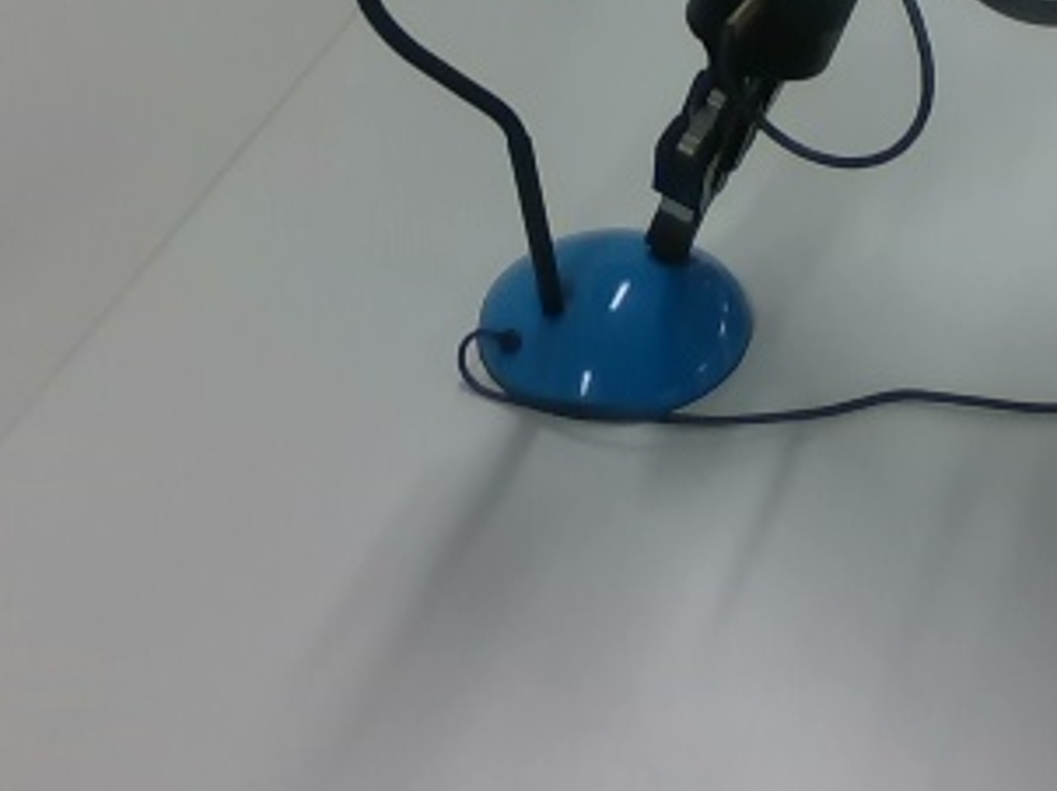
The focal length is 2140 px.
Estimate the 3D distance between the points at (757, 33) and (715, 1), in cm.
2.5
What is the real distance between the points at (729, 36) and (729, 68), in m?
0.01
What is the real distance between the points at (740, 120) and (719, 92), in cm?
2.8
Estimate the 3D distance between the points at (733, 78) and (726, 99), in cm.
1.2
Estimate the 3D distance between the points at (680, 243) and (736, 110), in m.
0.10
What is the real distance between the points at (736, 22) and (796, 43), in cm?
2.9
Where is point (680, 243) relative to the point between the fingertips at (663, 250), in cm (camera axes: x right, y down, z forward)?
0.8, -0.4, -1.4
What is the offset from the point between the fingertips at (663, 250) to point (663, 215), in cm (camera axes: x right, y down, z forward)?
-0.1, -1.9, -2.4
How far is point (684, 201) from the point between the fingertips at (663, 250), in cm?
5.9
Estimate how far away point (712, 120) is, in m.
1.00
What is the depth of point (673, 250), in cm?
106.8
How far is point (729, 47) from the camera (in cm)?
98.4
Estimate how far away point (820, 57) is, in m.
0.99
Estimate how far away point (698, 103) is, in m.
1.00
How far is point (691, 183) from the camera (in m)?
1.00
